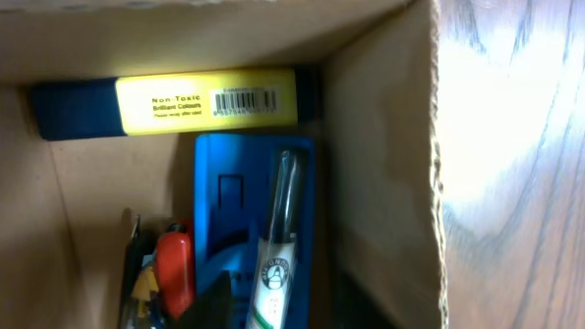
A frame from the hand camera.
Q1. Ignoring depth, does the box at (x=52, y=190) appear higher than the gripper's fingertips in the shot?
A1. yes

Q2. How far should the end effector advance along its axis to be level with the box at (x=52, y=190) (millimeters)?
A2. approx. 60 millimeters

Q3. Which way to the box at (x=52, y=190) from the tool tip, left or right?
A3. left

